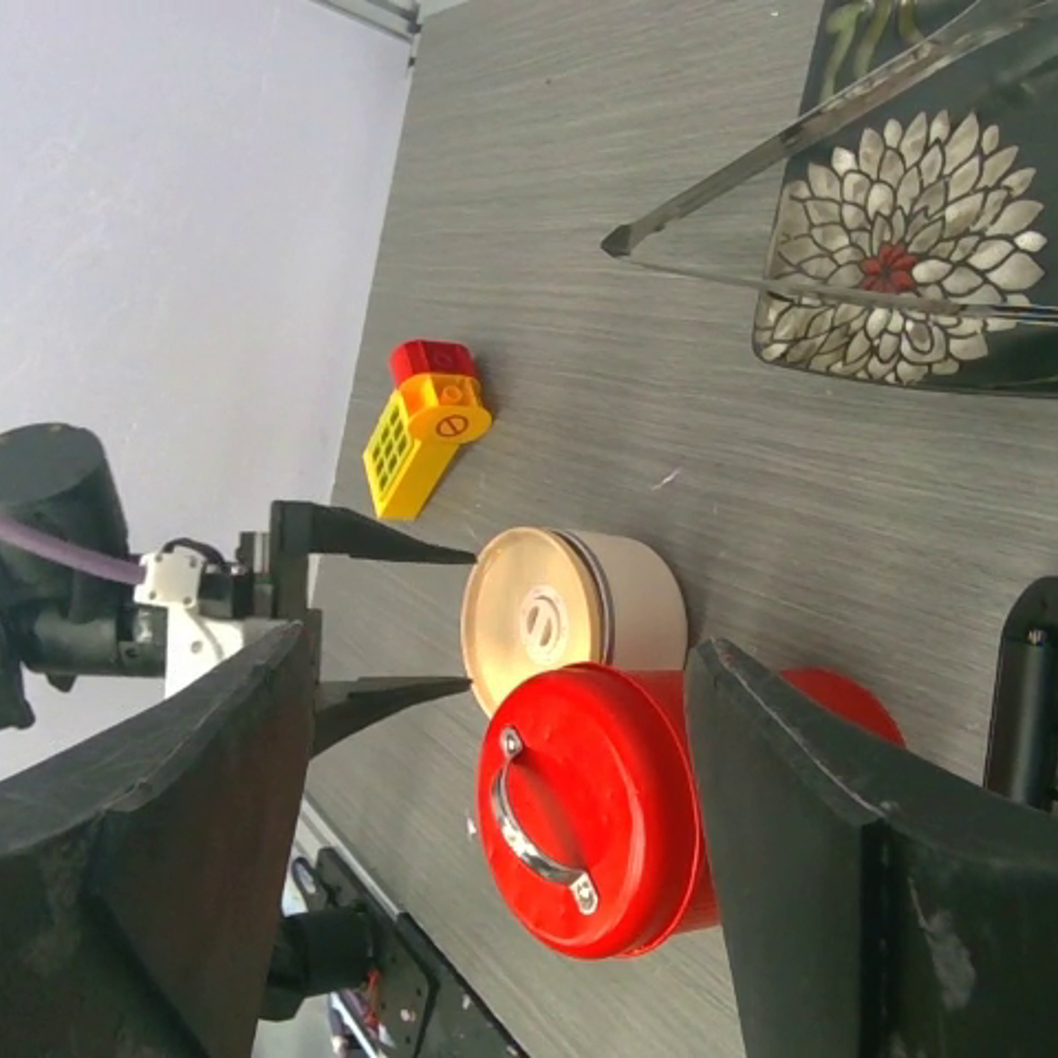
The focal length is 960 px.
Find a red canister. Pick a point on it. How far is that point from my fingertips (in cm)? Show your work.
Where the fingertips would meet: at (495, 656), depth ≈ 14.9 cm
Red canister: at (587, 814), depth ≈ 33.8 cm
Forward = object depth − fingertip depth = 33.8 − 14.9 = 18.9 cm
Right of the fingertips ≈ 2.9 cm
Down from the fingertips ≈ 7.9 cm
Distance = √(forward² + right² + down²) = √(18.9² + 2.9² + 7.9²) = 20.7 cm
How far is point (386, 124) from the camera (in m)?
0.918
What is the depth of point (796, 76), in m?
0.493
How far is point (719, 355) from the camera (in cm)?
52.1
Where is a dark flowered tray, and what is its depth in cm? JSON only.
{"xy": [1030, 186], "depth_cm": 38.1}
